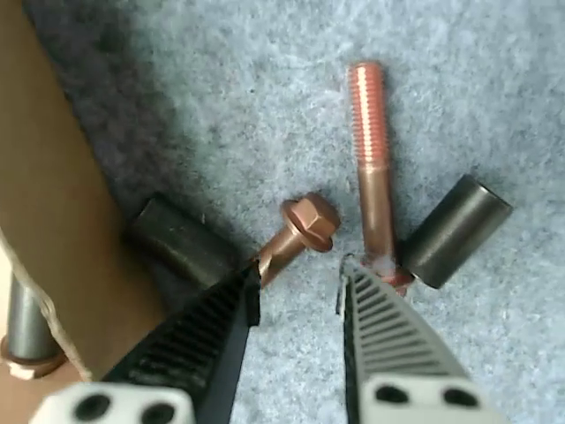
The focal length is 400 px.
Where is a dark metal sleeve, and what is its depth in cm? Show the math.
Pixel: (177, 243)
Opposite edges: (139, 213), (228, 275)
Span in the image = sqrt((228 - 139)**2 + (275 - 213)**2) = 108 px
Actual span ~ 3.2 cm
Distance from the camera = focal length * actual span / span in the image = 400 * 3.2 / 108 = 11.9 cm
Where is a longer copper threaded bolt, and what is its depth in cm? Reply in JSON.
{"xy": [370, 159], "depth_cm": 11.5}
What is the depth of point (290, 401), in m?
0.166
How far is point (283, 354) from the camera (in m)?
0.155
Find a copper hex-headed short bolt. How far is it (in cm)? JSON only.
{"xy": [305, 225], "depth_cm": 11.7}
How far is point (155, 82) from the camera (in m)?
0.113
